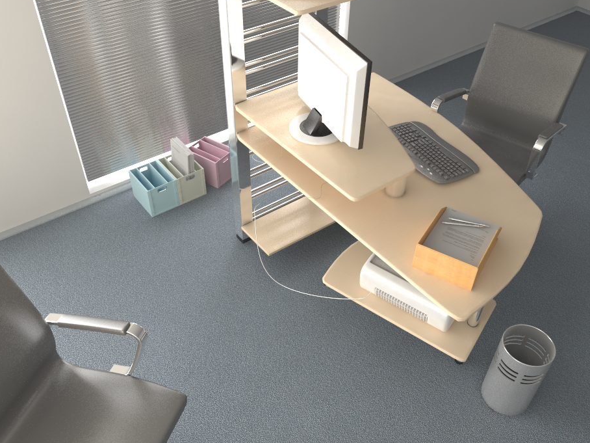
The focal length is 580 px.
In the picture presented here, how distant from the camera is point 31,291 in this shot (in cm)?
296

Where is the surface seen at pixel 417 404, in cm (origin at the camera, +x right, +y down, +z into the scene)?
(54, 80, 251)

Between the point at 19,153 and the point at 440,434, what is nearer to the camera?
the point at 440,434

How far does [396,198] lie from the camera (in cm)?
240

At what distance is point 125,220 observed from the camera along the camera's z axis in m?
3.37

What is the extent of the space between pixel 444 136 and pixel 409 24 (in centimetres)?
198

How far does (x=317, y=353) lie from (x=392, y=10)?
2.69 meters

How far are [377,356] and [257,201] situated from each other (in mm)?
1279

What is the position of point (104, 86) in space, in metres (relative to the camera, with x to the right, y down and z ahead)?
(-1.06, -0.75, 3.22)

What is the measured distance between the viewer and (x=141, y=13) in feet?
10.3

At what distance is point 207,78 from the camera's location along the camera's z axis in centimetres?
362

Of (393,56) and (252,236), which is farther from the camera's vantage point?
(393,56)

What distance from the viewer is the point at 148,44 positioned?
10.7ft

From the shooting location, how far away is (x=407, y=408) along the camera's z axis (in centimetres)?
249

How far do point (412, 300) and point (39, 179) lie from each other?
214 cm

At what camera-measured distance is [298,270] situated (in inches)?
122

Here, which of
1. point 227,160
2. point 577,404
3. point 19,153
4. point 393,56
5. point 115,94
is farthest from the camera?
point 393,56

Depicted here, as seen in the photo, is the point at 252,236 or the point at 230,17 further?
the point at 252,236

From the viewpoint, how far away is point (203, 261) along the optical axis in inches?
123

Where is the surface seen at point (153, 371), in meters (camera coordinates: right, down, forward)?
(-0.64, 0.68, 2.61)

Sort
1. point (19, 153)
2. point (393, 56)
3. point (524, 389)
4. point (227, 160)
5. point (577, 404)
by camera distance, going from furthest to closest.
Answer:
point (393, 56) > point (227, 160) > point (19, 153) > point (577, 404) > point (524, 389)

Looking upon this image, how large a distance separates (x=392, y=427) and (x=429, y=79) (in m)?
3.11

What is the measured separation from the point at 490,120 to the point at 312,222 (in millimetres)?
1120
